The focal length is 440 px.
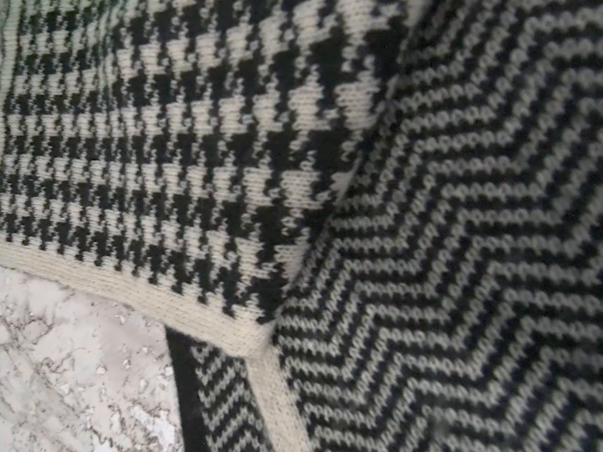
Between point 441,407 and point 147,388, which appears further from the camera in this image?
point 147,388

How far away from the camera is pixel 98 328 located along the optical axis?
238 mm

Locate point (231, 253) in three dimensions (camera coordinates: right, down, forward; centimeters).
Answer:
(-2.9, 1.1, 17.5)

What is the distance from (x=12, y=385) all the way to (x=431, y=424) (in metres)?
0.26

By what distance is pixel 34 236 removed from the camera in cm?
26.2

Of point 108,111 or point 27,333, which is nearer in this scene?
point 108,111

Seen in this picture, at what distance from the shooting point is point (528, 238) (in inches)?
6.01

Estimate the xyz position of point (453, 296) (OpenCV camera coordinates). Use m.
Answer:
(0.049, 0.023, 0.159)

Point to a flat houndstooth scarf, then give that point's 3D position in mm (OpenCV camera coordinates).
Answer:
(164, 132), at (-65, -41, 203)

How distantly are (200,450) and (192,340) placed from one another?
4.8 cm

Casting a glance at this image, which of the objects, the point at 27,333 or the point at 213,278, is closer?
the point at 213,278

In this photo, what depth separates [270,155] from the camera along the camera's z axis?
0.545ft

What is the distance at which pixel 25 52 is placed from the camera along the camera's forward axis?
288 mm

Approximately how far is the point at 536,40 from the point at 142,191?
167 mm

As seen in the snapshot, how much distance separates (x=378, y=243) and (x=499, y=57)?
0.07m

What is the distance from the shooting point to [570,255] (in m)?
0.15

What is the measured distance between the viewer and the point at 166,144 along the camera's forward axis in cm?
20.3

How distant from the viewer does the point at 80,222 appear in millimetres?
247

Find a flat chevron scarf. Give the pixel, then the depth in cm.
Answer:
(571, 212), 14.9 cm
